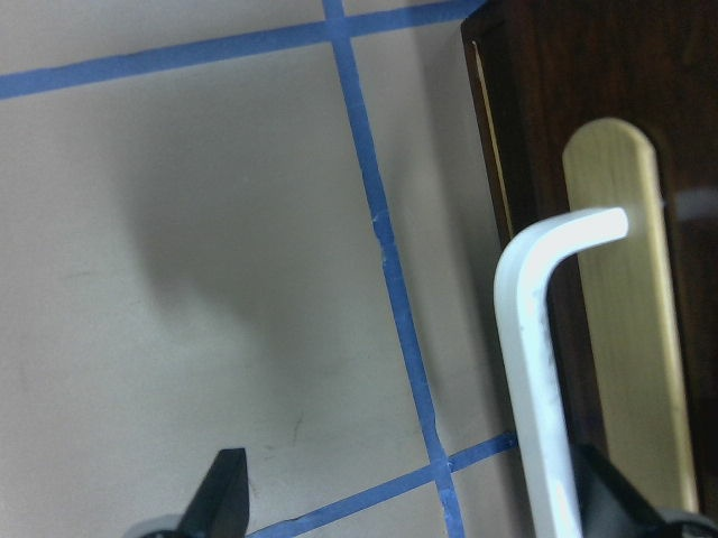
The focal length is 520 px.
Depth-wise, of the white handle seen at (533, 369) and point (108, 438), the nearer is the white handle seen at (533, 369).
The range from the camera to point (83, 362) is 24.1 centimetres.
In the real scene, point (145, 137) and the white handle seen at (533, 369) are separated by 19.4 centimetres, point to point.
